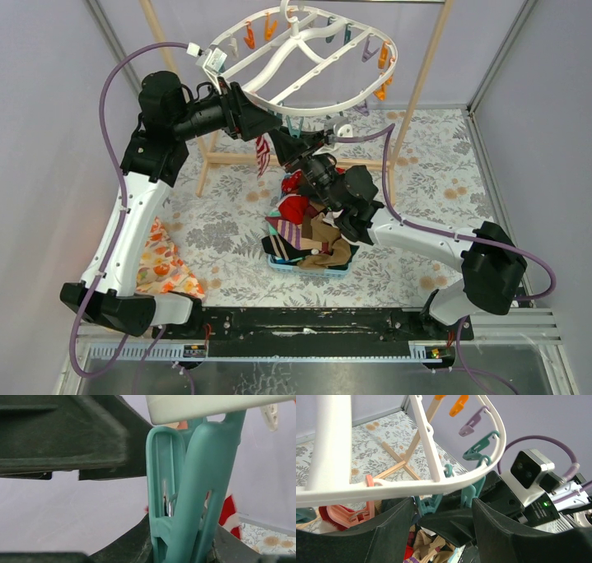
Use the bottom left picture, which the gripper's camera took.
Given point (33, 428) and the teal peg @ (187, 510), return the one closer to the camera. The teal peg @ (187, 510).
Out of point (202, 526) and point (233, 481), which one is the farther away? Point (233, 481).
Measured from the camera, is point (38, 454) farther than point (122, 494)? No.
